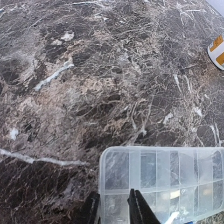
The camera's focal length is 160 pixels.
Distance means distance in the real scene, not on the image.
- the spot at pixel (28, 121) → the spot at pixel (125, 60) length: 11 cm
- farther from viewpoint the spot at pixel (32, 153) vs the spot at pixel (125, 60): the spot at pixel (125, 60)
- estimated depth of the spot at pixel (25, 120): 11 cm
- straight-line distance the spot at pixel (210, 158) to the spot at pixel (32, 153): 17 cm
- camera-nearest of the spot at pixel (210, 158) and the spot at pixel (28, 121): the spot at pixel (28, 121)
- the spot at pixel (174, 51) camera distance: 19 cm
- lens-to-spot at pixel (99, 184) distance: 11 cm
